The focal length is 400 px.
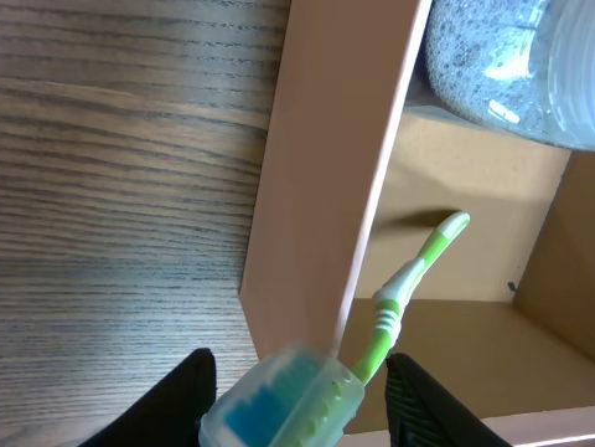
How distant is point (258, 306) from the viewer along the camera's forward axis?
16.7 centimetres

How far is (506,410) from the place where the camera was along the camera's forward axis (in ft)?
0.529

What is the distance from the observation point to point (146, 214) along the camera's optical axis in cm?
17.8

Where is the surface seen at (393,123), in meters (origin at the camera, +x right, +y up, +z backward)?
(0.020, 0.021, -0.083)

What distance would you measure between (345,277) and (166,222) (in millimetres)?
113

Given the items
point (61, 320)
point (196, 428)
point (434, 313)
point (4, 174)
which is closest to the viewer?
point (196, 428)

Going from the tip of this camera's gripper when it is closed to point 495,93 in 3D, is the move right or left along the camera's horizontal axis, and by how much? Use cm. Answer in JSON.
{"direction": "right", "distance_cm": 4.3}

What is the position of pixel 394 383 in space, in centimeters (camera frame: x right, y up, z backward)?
(2.1, -3.4, -8.5)

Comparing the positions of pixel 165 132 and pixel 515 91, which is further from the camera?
pixel 165 132

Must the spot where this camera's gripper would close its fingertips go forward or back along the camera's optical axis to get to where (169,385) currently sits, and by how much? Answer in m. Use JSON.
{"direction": "back", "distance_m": 0.022}

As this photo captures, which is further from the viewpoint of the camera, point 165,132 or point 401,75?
point 165,132

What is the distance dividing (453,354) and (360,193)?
0.138m

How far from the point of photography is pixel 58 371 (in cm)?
19.3

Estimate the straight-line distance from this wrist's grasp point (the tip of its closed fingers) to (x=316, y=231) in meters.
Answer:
0.037

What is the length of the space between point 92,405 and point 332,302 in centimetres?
17.0

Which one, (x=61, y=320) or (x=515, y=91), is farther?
(x=61, y=320)

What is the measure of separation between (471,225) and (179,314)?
0.169 metres

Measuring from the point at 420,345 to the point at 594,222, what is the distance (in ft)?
0.400

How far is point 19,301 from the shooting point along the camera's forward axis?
0.176 m

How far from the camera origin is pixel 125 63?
0.156 metres

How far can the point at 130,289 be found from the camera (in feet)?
0.619

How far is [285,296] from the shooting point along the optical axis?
13.4cm

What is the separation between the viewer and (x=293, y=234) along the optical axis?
0.133m

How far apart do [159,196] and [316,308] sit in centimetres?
10.1

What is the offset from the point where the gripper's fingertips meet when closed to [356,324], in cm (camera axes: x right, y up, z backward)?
(2.8, -1.6, -10.2)

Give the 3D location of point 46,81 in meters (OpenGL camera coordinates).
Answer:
(-0.094, 0.053, -0.151)

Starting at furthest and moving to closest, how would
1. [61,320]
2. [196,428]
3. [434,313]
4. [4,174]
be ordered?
[434,313] > [61,320] > [4,174] > [196,428]
